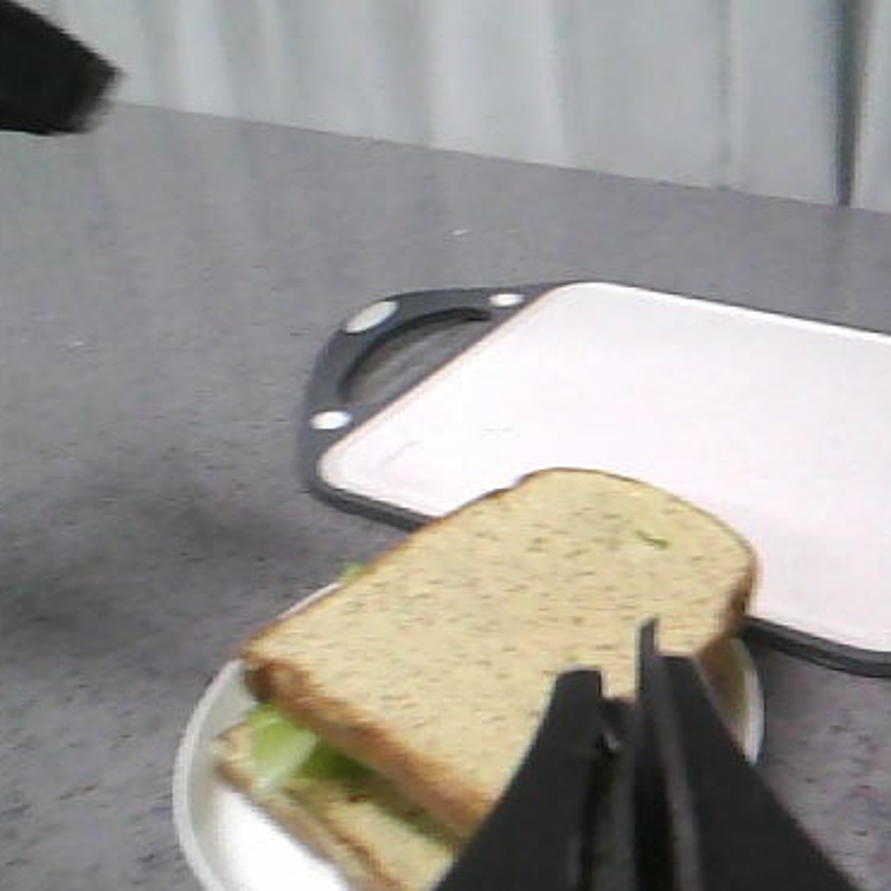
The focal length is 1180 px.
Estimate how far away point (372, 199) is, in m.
0.85
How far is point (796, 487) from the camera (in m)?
0.51
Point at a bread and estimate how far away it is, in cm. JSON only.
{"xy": [427, 662], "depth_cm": 34.5}
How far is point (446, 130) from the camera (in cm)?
94.3
